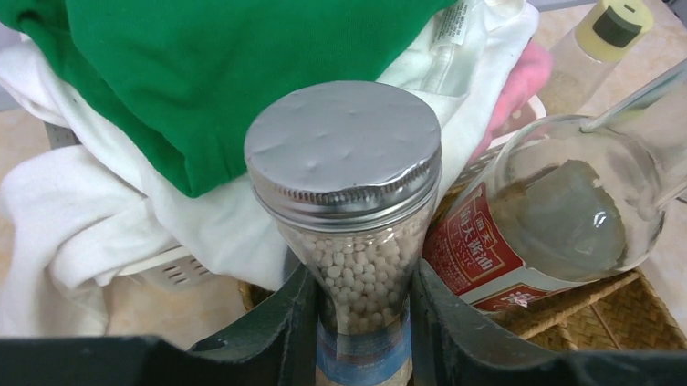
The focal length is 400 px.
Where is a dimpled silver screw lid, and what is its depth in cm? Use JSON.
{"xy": [341, 143], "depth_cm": 9.8}
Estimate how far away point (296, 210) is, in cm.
9.2
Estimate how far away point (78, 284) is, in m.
0.17
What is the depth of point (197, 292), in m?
0.26
